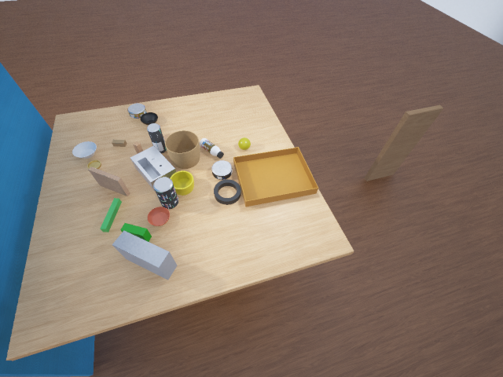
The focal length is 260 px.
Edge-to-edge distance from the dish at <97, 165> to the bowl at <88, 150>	2.3cm
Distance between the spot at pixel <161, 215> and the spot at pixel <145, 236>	11.3cm
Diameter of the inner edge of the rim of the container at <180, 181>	8.3cm
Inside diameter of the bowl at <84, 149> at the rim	9.4cm
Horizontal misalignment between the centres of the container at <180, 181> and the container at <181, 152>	15.7cm
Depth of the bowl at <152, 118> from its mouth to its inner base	2.9cm
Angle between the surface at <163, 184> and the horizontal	0°
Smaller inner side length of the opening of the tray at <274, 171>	22.9cm
